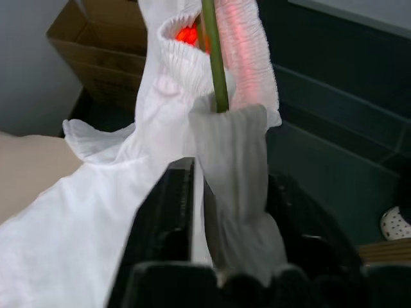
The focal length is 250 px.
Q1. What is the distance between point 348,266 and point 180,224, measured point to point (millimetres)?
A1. It's about 40 mm.

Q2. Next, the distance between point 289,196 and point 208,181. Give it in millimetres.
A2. Straight line: 23 mm.

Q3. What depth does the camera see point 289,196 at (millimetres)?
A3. Maybe 70 mm.

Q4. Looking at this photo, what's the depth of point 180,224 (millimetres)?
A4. The camera is 62 mm from point 180,224.

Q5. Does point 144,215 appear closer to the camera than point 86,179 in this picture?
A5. yes

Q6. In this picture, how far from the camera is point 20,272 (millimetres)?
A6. Somewhere near 246 mm.

